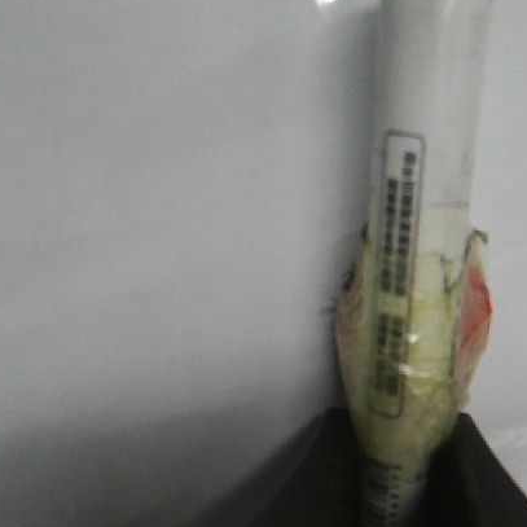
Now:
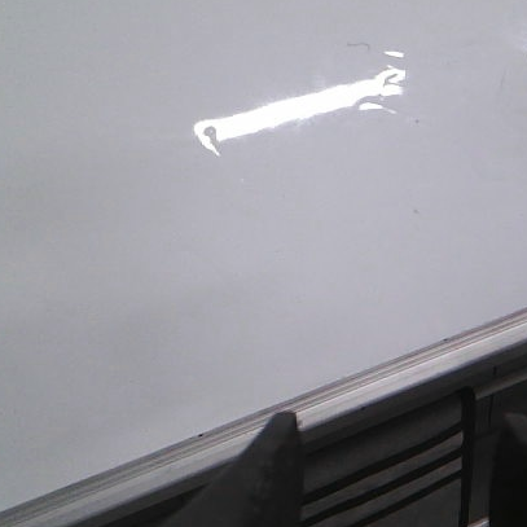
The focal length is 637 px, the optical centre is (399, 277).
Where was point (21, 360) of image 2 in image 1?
out of view
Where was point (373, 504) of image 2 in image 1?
out of view
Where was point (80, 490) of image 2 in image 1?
out of view
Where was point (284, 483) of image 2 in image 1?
on the gripper
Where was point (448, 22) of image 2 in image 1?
out of view
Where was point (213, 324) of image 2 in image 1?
out of view
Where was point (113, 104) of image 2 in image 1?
out of view
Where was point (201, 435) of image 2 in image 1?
out of view
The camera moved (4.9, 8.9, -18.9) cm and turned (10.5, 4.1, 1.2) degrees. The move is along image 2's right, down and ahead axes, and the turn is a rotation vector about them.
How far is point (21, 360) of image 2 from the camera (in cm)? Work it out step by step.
In image 1: out of view, so can't triangulate
Depth ≈ 28.8 cm
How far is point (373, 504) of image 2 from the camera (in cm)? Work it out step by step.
In image 1: out of view, so can't triangulate
Depth ≈ 49.9 cm
